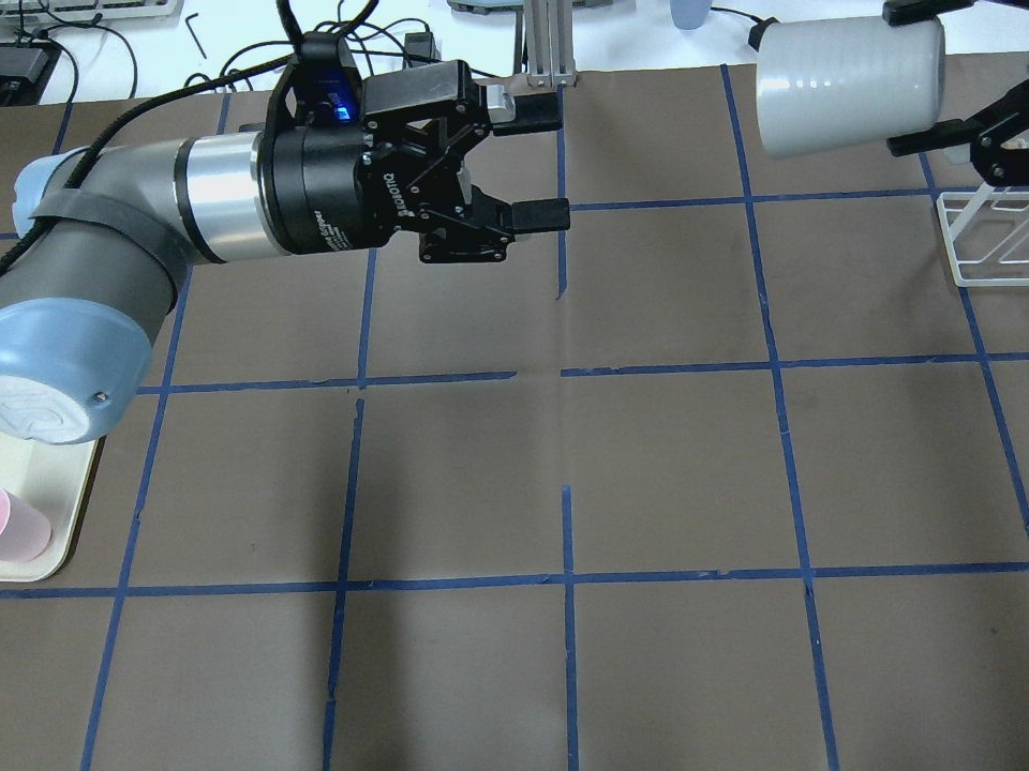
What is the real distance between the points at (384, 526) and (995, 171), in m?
0.65
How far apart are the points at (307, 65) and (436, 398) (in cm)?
47.0
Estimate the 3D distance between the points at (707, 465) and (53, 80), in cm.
123.1
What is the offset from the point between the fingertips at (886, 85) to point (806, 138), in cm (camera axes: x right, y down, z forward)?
-3.9, 2.5, 0.9
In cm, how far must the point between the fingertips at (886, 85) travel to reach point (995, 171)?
7.3
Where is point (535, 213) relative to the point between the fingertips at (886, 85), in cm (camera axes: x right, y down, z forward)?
-18.6, 4.4, 10.0
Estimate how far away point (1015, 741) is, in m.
0.70
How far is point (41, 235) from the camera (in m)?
0.40
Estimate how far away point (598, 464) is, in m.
0.83
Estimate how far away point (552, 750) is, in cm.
71.8
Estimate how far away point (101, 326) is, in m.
0.37
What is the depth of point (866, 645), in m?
0.74
